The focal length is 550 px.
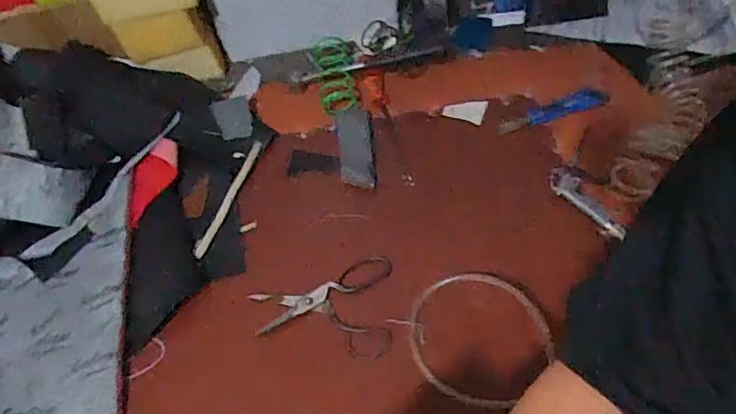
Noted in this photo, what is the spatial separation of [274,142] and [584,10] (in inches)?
22.95

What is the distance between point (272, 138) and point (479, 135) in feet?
1.064

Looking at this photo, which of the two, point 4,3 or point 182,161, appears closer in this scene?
point 182,161

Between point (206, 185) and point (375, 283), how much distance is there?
0.293 metres

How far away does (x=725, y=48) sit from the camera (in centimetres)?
93.6

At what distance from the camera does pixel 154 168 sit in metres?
0.803

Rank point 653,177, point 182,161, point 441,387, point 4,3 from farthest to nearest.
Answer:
1. point 4,3
2. point 182,161
3. point 653,177
4. point 441,387

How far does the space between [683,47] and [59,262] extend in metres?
1.036

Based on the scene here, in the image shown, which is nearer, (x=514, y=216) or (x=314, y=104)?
(x=514, y=216)

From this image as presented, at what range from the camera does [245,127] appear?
2.813ft

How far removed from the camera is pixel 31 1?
89.9cm

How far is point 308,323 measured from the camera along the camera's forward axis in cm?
69.8

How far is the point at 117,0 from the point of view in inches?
31.43

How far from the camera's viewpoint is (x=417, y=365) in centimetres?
66.0

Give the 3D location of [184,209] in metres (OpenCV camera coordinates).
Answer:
(-0.264, 0.003, 0.795)

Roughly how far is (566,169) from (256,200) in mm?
450

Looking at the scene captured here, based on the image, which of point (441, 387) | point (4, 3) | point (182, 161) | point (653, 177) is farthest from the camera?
point (4, 3)

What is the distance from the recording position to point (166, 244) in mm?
764

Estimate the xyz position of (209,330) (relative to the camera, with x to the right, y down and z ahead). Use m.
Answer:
(-0.201, 0.156, 0.700)

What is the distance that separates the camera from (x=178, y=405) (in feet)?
2.170

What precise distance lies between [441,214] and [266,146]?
290mm

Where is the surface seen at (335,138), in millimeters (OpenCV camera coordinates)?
(-50, -107, 864)

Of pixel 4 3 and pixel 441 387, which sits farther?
pixel 4 3
